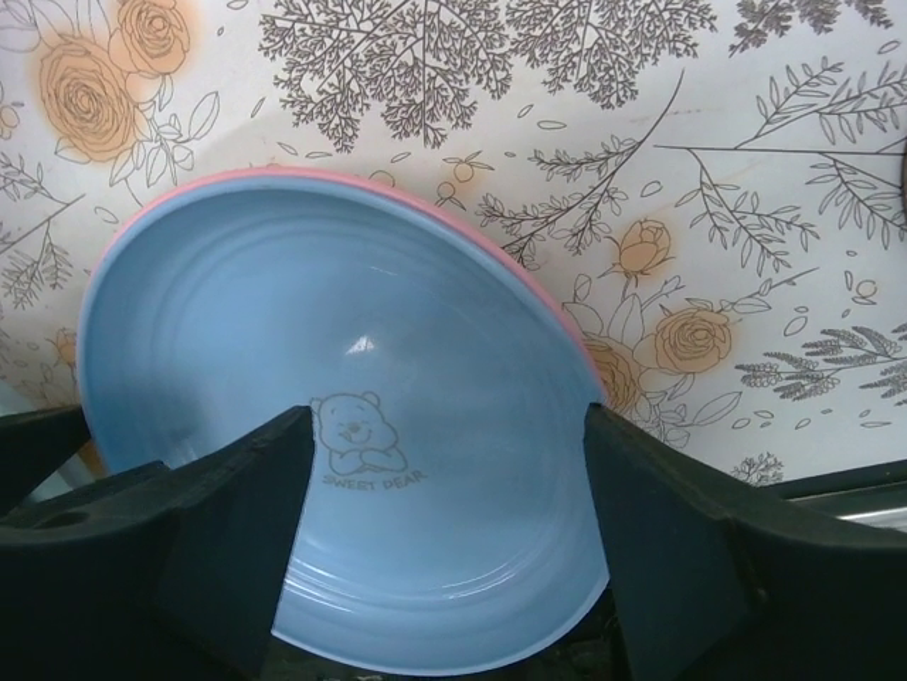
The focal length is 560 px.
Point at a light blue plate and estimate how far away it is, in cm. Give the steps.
Location: (262, 294)
Edges: (151, 210), (570, 627)
Size in the image = √((570 - 151)² + (627 - 210)²) = 591 px
Physical size ≈ 19.5 cm
Distance = focal length · physical size / size in the image = 560 · 19.5 / 591 = 18.5 cm
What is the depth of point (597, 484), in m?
0.136
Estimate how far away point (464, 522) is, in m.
0.212
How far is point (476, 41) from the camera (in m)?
0.174
